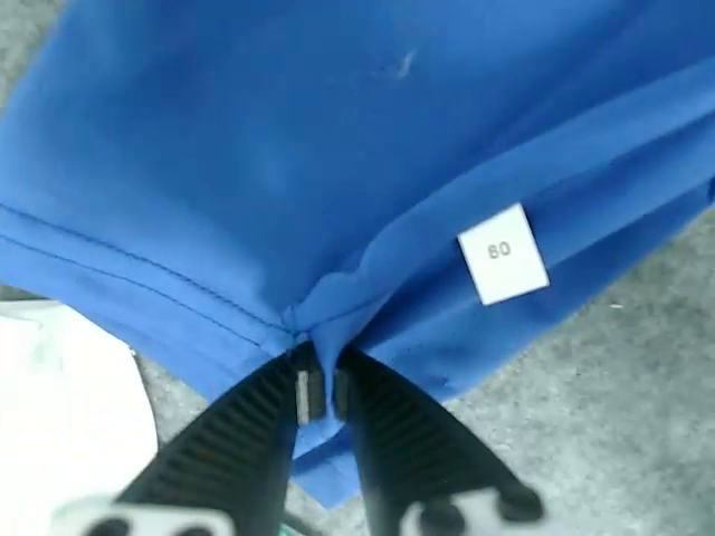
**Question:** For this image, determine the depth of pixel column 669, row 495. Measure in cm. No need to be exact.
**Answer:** 20

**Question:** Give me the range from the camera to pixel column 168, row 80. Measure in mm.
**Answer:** 116

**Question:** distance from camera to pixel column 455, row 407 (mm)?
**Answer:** 174

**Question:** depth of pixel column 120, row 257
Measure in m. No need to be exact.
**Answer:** 0.13

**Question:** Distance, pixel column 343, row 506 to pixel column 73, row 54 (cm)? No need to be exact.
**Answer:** 17

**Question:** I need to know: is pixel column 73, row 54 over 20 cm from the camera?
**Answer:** no

